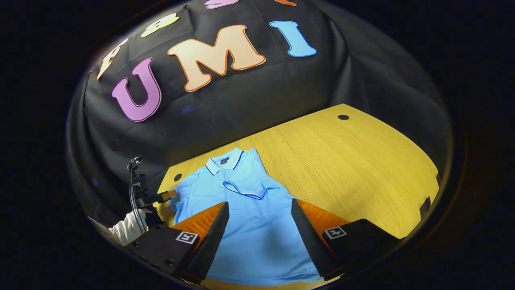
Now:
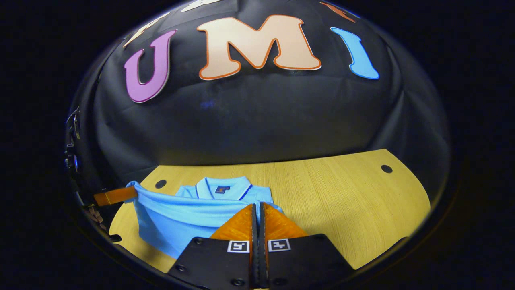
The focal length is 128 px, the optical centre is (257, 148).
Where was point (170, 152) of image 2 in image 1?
[177, 150]
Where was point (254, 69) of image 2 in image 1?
[220, 76]
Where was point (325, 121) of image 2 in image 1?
[280, 97]
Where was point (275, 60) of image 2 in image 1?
[232, 66]
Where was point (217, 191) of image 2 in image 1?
[221, 163]
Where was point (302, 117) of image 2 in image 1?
[262, 98]
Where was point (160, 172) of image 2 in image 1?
[173, 171]
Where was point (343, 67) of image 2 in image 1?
[283, 54]
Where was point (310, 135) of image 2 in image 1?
[273, 109]
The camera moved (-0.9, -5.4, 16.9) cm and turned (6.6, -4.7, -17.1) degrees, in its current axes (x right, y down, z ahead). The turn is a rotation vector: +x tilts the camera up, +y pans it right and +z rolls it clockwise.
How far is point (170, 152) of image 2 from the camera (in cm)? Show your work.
Match in image 1: (177, 150)
Lens distortion: too large to triangulate
Depth: about 41.0 cm
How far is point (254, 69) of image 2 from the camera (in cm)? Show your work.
Match in image 1: (220, 76)
Lens distortion: too large to triangulate
Depth: about 28.0 cm
